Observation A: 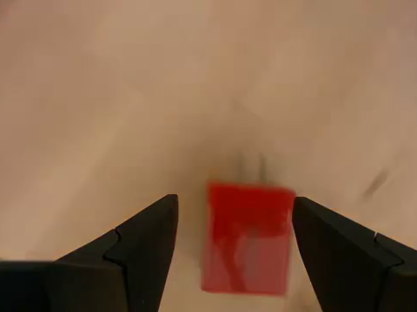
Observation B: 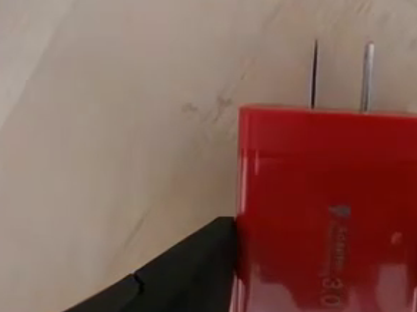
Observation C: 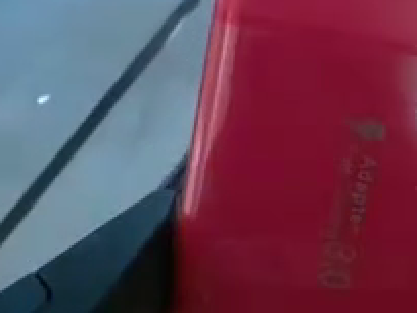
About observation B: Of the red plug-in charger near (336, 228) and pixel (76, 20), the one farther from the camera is pixel (76, 20).
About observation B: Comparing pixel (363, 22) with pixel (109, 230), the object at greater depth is pixel (109, 230).
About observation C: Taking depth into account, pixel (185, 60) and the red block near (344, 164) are 191.2 centimeters apart.
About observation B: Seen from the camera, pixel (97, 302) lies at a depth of 6.9 centimeters.
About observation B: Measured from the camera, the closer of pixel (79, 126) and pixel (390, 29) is pixel (390, 29).
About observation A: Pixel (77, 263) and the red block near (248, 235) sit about 9.7 centimeters from each other.
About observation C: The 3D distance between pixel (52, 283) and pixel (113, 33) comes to 221.3 centimeters.
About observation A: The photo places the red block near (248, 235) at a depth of 14.0 centimeters.
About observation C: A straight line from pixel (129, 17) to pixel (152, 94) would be 41.5 centimeters long.
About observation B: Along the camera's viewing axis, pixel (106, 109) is 13.1 centimeters out.
